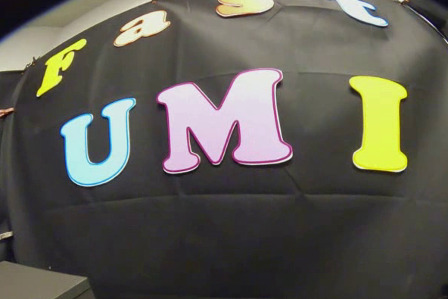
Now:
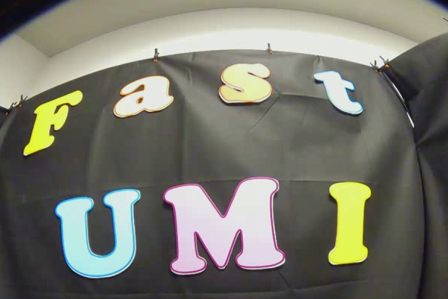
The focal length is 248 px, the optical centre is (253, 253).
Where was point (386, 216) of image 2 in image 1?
[430, 124]
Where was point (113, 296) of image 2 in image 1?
[108, 203]
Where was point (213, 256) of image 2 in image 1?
[206, 151]
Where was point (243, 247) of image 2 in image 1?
[240, 139]
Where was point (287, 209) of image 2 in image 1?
[295, 100]
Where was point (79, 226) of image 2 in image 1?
[80, 140]
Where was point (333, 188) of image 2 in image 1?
[354, 80]
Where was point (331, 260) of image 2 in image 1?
[356, 161]
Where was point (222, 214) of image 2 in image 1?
[217, 106]
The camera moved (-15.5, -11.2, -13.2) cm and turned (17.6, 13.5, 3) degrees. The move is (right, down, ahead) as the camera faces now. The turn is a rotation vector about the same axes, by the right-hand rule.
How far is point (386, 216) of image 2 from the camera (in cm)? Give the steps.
In image 1: (430, 124)
Lens distortion: too large to triangulate
Estimated depth ≈ 82.6 cm
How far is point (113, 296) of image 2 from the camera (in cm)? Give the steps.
In image 1: (108, 203)
Lens distortion: too large to triangulate
Estimated depth ≈ 70.9 cm
